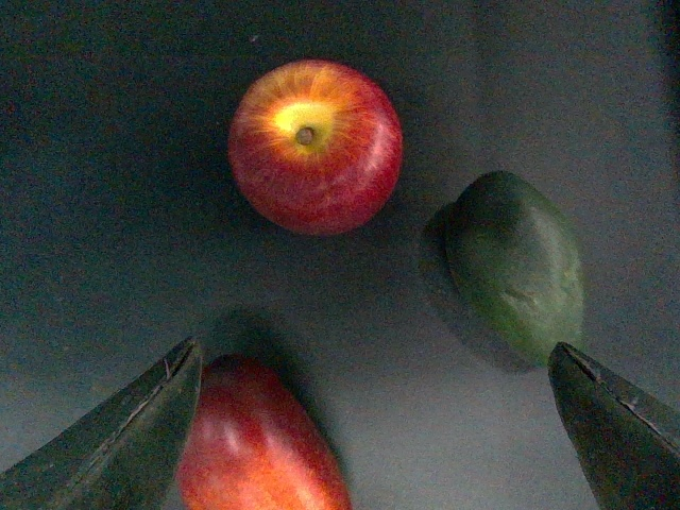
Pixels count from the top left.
how wide the green fruit located at (515, 266) is?
Options: 7.9 centimeters | 4.9 centimeters | 12.6 centimeters | 3.1 centimeters
7.9 centimeters
How far back from the lens is the long red-and-yellow fruit located at (261, 442)?
Options: 38.9 centimeters | 17.7 centimeters | 57.6 centimeters | 26.2 centimeters
17.7 centimeters
Which of the apple and the dark desk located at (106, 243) is at the greater distance from the camera?
Options: the dark desk | the apple
the dark desk
